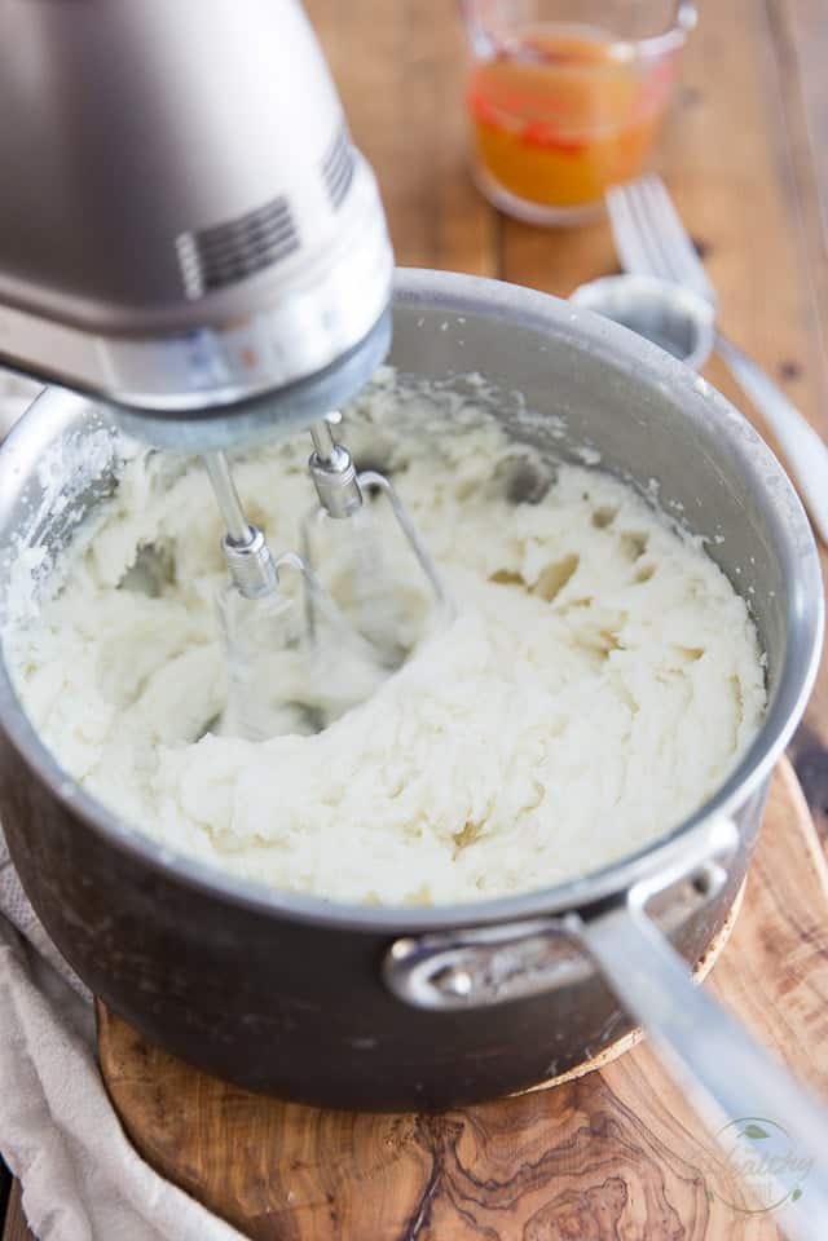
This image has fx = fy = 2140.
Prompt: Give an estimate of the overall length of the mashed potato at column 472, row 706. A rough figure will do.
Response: 21 cm.

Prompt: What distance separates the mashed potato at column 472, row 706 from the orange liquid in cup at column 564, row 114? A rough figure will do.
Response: 26 cm.

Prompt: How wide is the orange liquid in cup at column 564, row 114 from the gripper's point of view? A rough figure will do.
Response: 7 cm.

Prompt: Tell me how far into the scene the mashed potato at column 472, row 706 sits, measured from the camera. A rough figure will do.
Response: 60 cm.

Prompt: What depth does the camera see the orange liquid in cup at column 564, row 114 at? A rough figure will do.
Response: 75 cm.

